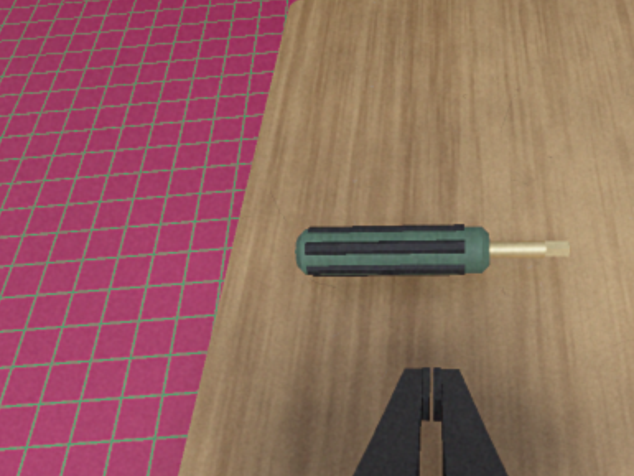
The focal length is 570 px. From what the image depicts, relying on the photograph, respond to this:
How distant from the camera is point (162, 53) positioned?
1.159ft

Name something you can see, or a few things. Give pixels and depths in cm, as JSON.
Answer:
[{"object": "screwdriver", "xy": [409, 251], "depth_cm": 22.2}]

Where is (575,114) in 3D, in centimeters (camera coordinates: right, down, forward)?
(12.9, -6.2, 26.6)

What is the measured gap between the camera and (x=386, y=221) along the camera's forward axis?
0.256m

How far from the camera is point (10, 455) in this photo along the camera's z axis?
236 mm

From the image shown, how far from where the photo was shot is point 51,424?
0.239 meters

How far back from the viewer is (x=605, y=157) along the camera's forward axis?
9.81 inches

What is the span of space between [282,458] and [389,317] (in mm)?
66

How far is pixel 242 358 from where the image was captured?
23.5cm

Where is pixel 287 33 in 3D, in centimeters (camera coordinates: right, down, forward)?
(-1.5, -12.0, 34.1)

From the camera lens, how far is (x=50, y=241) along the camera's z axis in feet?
0.954

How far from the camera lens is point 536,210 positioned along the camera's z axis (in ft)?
0.794
